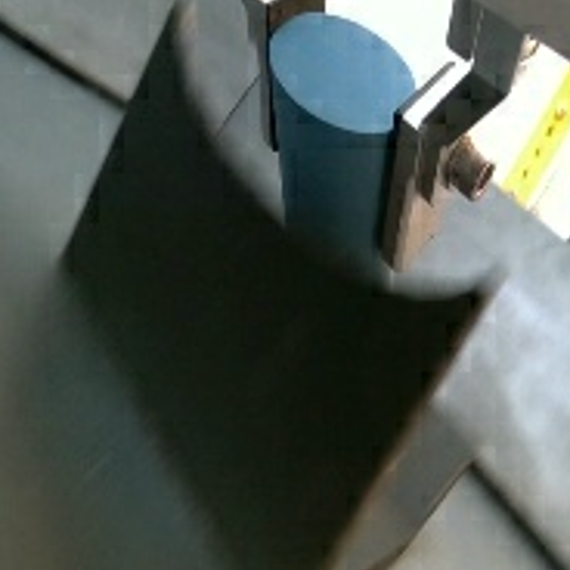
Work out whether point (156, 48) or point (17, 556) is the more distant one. point (156, 48)
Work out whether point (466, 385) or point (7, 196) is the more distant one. point (466, 385)
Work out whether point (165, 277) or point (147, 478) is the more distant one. point (165, 277)
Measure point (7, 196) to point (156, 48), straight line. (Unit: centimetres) 6.8
